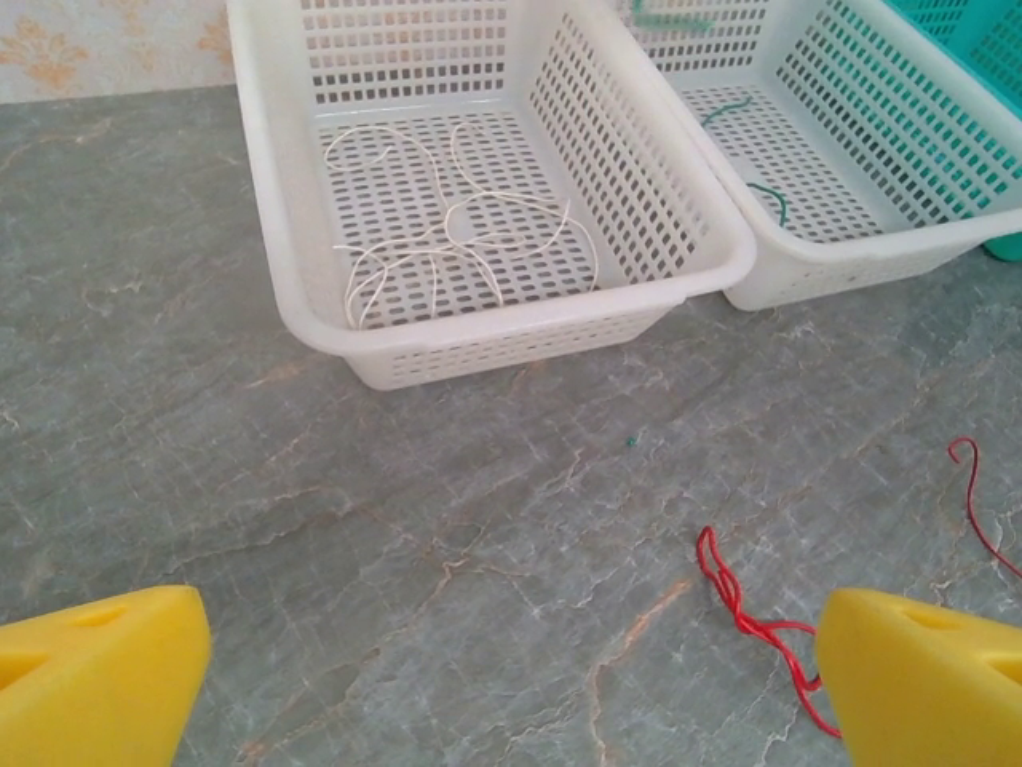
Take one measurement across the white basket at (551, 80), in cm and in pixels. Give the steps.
True size ≈ 26.2 cm
Opposite edges: (258, 204), (678, 128)
Apparent size = √((678 − 258)² + (204 − 128)²) = 427 px
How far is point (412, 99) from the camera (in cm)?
54.1
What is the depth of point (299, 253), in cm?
33.7
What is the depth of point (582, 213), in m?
0.488
